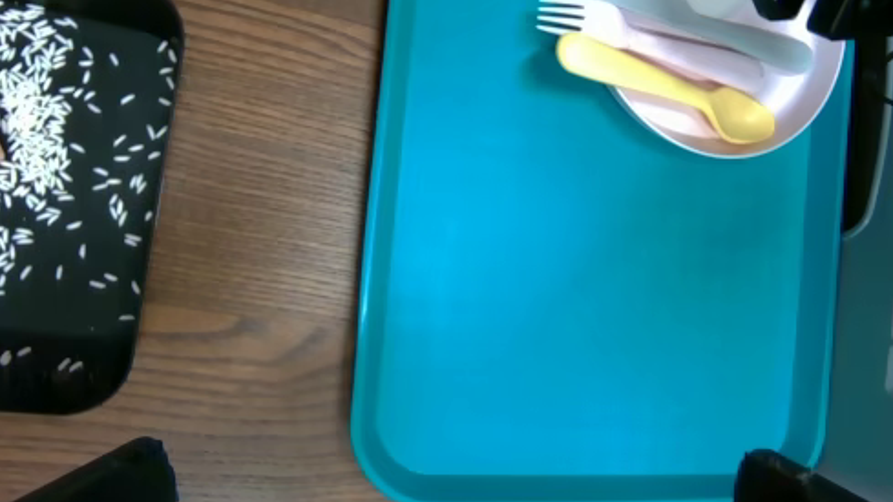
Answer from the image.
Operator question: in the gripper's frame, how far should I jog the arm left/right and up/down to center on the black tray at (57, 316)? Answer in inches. Move the gripper 7.3 inches left and 2.8 inches down.
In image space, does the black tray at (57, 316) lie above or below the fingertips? In the image, the black tray at (57, 316) is above the fingertips.
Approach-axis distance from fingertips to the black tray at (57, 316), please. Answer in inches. It's 6.4 inches.
